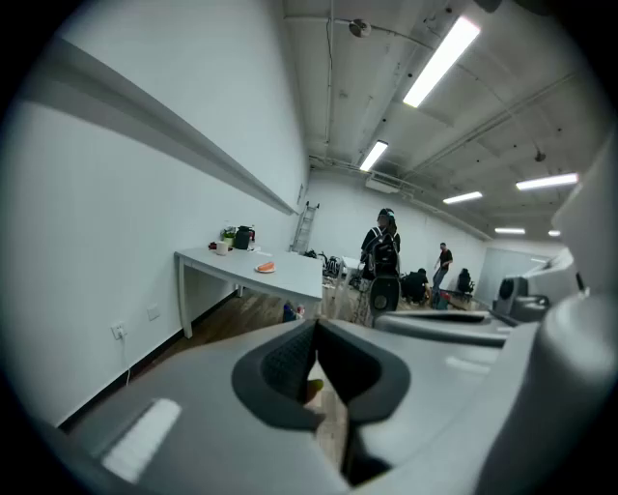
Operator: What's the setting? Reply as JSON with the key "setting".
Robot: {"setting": "indoor room with white walls"}
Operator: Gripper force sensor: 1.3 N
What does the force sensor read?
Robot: The gripper force sensor reads 1.3 N.
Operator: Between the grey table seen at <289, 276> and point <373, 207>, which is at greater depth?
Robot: Point <373, 207>.
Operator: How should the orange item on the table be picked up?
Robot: Grip it gently from the sides and lift slowly, in case it is soft.
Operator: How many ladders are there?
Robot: Just one
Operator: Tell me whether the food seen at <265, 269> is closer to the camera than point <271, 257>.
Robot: Yes.
